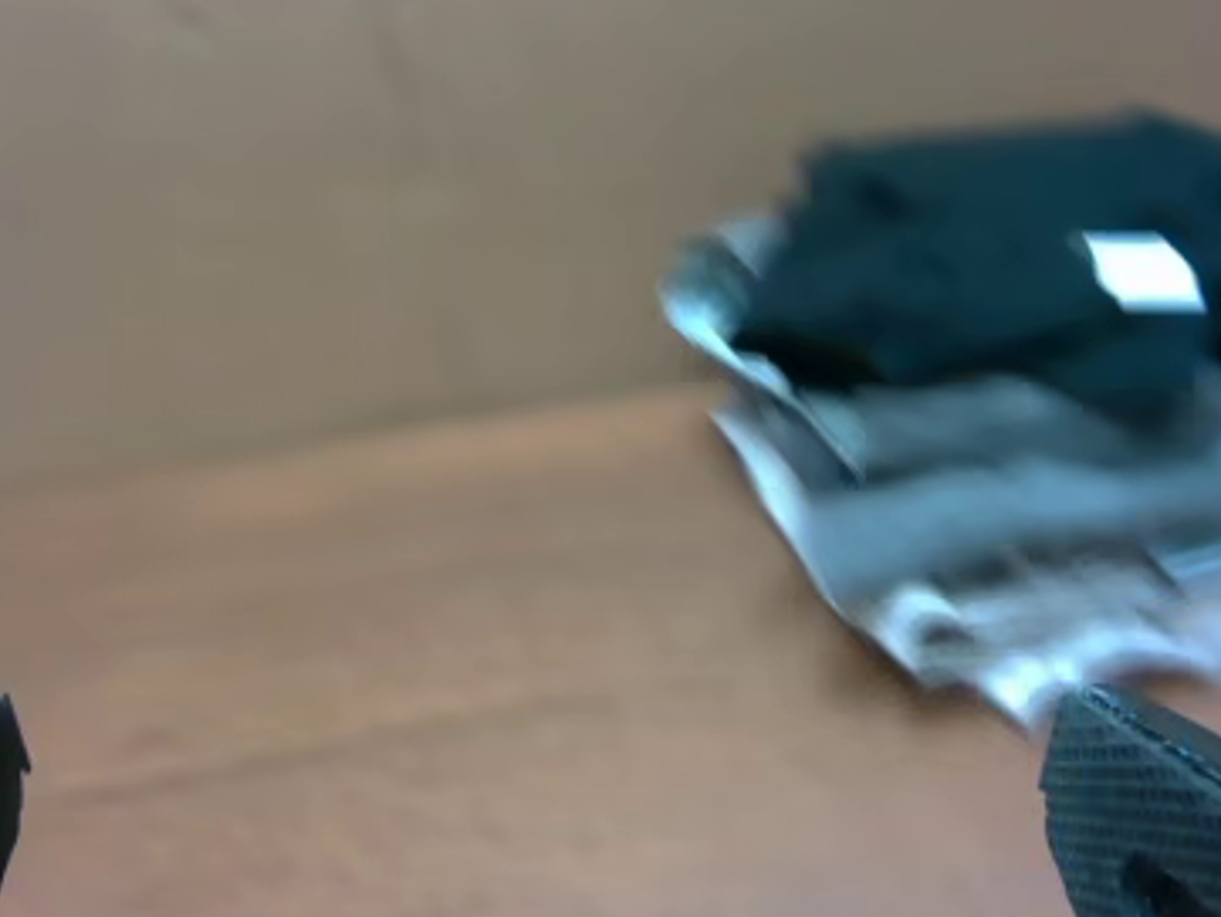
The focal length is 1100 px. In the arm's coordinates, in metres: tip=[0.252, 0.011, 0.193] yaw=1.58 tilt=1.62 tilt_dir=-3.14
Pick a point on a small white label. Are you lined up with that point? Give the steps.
Small white label: pixel (1144, 275)
Where the gripper would land, going straight down: below the picture
Gap right in the picture ≈ 0.187 m
Gap up in the picture ≈ 0.269 m
Picture right, in the arm's axes = (cos(yaw), sin(yaw)) = (cos(1.58), sin(1.58)) = (-0.009, 1.000)
Picture up, in the arm's axes = (-sin(yaw), cos(yaw)) = (-1.000, -0.009)
Move = gap right × picture right + gap up × picture up = 0.187 × (-0.009, 1.000) + 0.269 × (-1.000, -0.009) = (-0.271, 0.185) m
Goal = tip + move = (0.252, 0.011) + (-0.271, 0.185) = (-0.019, 0.196) m
Distance to move = √((-0.271)² + 0.185²) = 0.328 m
Lined up (within 0.02 m)? 0.328 ≥ 0.02, so no
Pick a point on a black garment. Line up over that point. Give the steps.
Black garment: pixel (928, 285)
Where the gripper would land, going straight down: below the picture
Gap right in the picture ≈ 0.121 m
Gap up in the picture ≈ 0.282 m
Picture right, in the arm's axes = (cos(yaw), sin(yaw)) = (cos(1.58), sin(1.58)) = (-0.009, 1.000)
Picture up, in the arm's axes = (-sin(yaw), cos(yaw)) = (-1.000, -0.009)
Move = gap right × picture right + gap up × picture up = 0.121 × (-0.009, 1.000) + 0.282 × (-1.000, -0.009) = (-0.283, 0.118) m
Goal = tip + move = (0.252, 0.011) + (-0.283, 0.118) = (-0.031, 0.129) m
Distance to move = √((-0.283)² + 0.118²) = 0.307 m
Lined up to begin with (within 0.02 m)? 0.307 ≥ 0.02, so no
